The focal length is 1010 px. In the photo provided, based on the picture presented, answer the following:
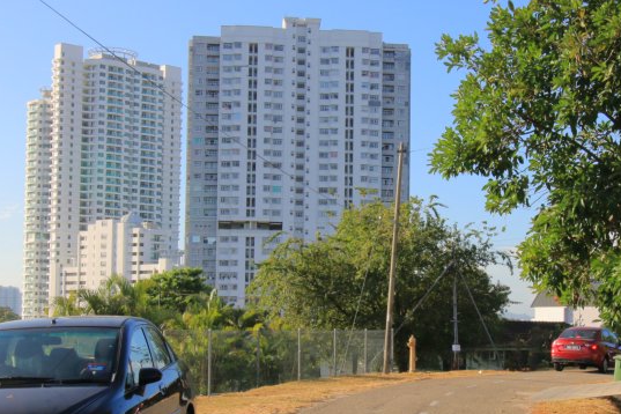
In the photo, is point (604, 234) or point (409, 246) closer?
point (604, 234)

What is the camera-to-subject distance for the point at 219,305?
1422 inches

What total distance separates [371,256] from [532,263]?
3458 cm

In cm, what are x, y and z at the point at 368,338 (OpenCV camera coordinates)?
(232, 526, 4004)

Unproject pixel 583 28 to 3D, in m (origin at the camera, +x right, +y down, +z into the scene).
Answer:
(3.46, -2.26, 12.78)

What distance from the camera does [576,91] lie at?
1266 cm

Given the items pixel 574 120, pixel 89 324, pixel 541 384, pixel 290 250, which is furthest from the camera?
pixel 290 250

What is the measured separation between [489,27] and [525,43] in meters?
0.58

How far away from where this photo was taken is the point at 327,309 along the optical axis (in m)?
48.6

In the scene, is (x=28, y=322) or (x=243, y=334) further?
(x=243, y=334)

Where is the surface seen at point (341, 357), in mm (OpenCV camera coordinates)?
(1170, 5640, 37386)

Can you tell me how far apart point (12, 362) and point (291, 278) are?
3944 cm

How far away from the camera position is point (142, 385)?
29.5 feet

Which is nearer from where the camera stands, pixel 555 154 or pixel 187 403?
pixel 187 403

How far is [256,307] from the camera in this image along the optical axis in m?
49.0

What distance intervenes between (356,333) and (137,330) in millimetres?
29546

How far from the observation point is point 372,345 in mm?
40627

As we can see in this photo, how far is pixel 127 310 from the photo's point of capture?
1094 inches

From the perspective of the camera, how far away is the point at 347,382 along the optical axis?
1186 inches

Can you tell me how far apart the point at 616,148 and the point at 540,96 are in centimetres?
121

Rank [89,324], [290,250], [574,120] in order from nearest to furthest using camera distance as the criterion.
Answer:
[89,324] → [574,120] → [290,250]

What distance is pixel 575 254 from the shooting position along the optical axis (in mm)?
13643

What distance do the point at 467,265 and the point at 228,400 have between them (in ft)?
101
